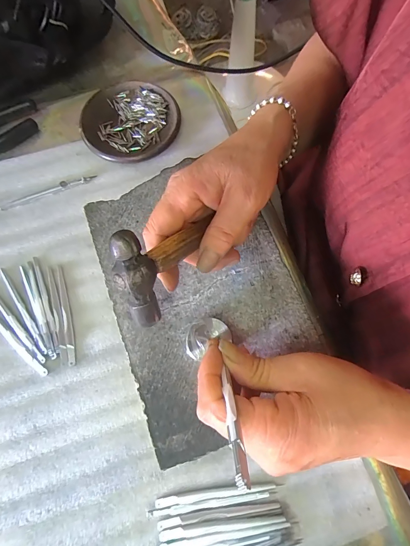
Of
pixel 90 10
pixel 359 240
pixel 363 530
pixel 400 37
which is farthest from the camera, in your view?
pixel 90 10

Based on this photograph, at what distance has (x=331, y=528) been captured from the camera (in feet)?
0.837

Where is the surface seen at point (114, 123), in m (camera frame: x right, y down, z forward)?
(-0.110, -0.181, 0.366)

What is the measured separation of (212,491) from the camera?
0.861 ft

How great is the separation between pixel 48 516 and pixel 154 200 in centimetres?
28.8

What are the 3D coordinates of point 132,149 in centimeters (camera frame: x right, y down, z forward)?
(-8.3, -14.4, 35.1)

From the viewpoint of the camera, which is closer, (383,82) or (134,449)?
(383,82)

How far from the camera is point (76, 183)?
0.346 meters

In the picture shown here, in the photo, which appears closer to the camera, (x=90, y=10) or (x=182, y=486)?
(x=182, y=486)

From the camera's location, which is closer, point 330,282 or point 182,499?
point 182,499

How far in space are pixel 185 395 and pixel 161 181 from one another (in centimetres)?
18.9

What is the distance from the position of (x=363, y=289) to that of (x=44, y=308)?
288mm

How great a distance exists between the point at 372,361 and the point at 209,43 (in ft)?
4.153

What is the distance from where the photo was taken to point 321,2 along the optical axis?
10.63 inches

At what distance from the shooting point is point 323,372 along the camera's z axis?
172mm

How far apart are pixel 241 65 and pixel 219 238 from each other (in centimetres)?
98.2

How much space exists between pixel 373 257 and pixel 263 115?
13.5cm

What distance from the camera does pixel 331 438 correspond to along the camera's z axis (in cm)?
15.3

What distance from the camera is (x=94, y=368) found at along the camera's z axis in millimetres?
290

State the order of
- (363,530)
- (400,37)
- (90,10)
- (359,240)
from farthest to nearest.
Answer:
(90,10)
(363,530)
(359,240)
(400,37)

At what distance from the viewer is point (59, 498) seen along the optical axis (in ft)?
0.854

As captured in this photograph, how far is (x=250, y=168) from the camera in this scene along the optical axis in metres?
0.205

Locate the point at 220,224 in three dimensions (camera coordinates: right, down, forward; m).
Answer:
(0.010, -0.033, 0.206)
